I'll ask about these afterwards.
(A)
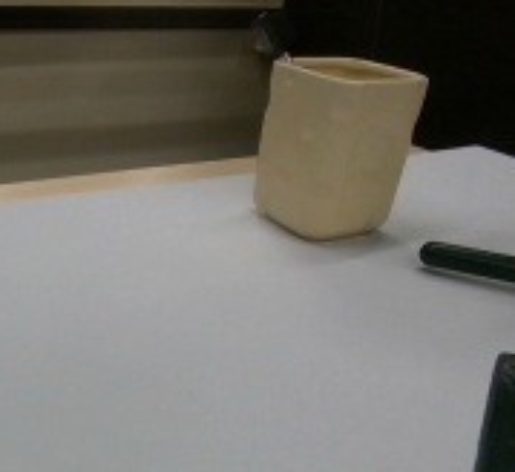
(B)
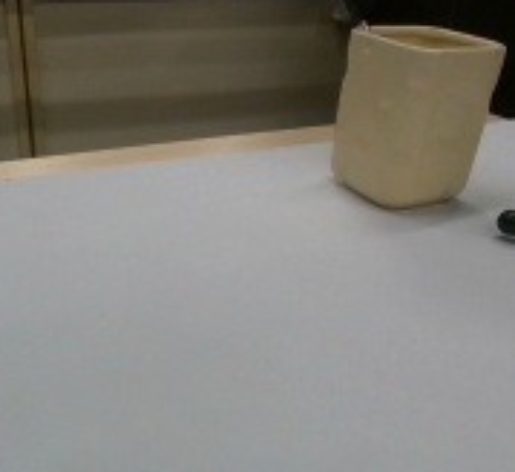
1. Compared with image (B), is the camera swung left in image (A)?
No
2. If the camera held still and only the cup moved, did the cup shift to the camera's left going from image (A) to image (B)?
No
